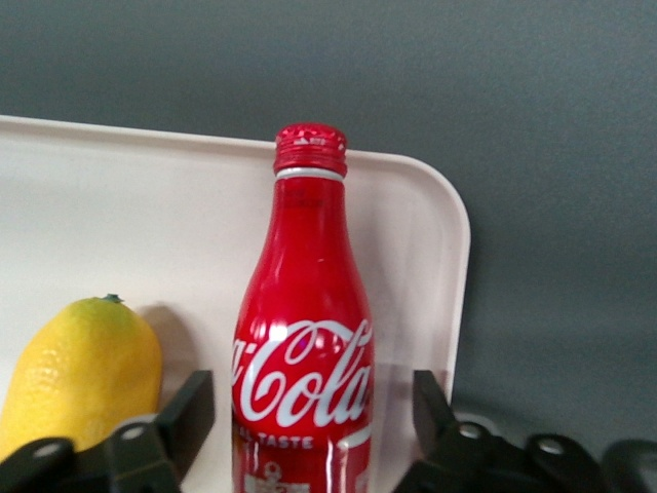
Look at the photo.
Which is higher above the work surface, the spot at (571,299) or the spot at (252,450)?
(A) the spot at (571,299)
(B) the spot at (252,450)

(B)

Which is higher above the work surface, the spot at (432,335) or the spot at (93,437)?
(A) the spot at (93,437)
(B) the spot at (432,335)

(A)

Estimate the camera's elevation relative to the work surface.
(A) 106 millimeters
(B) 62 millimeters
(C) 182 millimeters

(C)

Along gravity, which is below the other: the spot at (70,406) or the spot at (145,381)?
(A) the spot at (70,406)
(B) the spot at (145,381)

(B)

